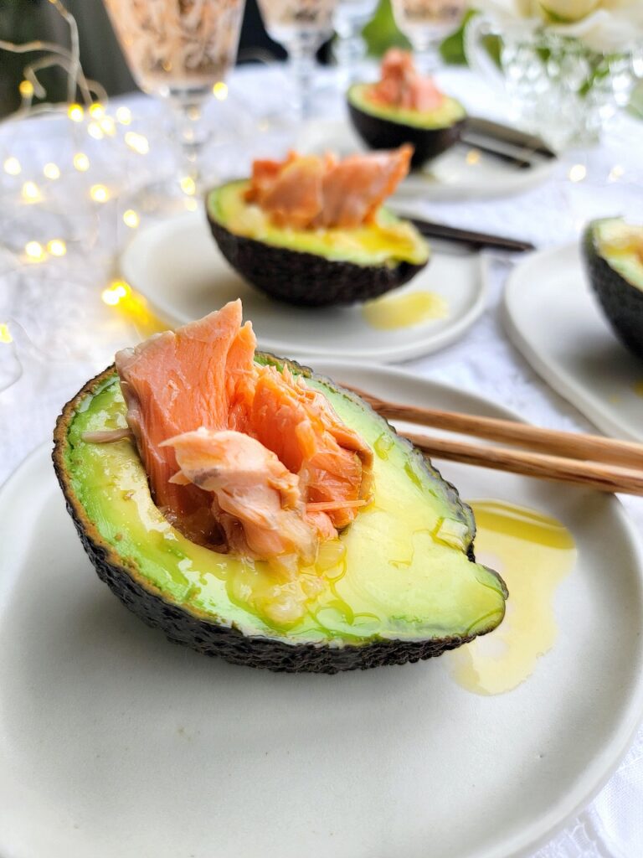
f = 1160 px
<question>For my depth test, please say which of the cutlery on plate at (468, 236) and the avocado half at (224, 593) is the farther object.
1) the cutlery on plate 2) the avocado half</question>
<answer>1</answer>
<question>14 cm: is the avocado half at (224, 593) wider than that?
1) No 2) Yes</question>
<answer>1</answer>
<question>I'm curious how long the round white plate at (288, 328) is.
1) 3.3 cm 2) 14.9 cm 3) 1.5 cm 4) 7.0 cm</question>
<answer>2</answer>
<question>How far back from the lens is the round white plate at (288, 328)?
1) 47.1 cm 2) 68.6 cm</question>
<answer>1</answer>
<question>Give the true size of the avocado half at (224, 593) along its longest axis.
1) 10.8 cm 2) 22.0 cm</question>
<answer>1</answer>
